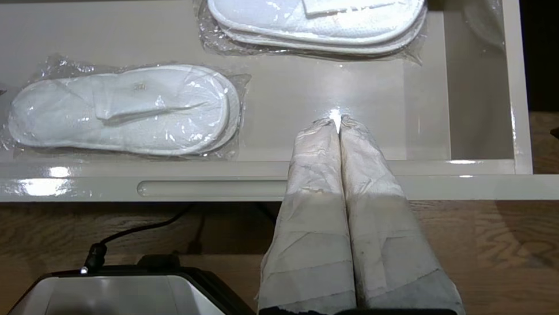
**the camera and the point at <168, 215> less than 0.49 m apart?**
Nope

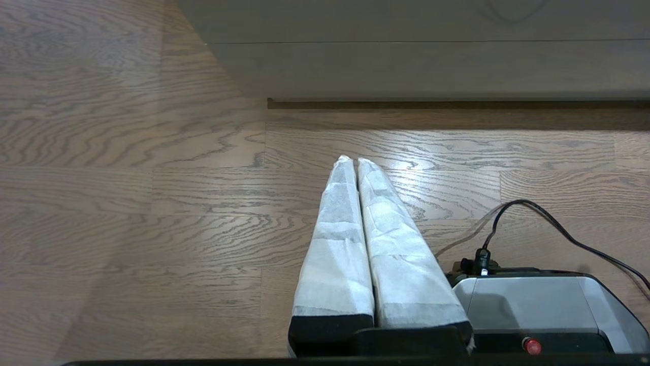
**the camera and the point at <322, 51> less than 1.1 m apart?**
Yep

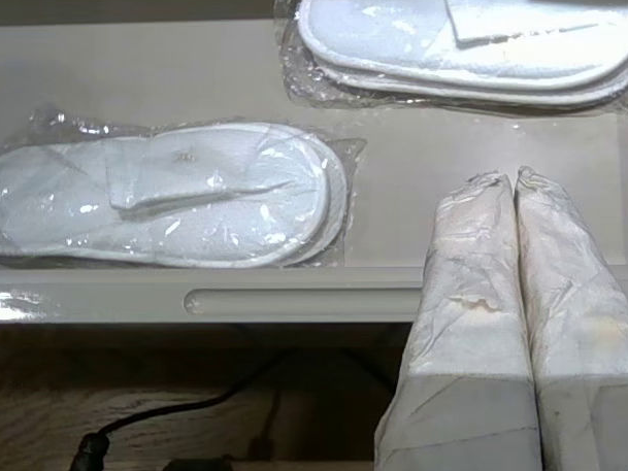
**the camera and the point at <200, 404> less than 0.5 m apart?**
Nope

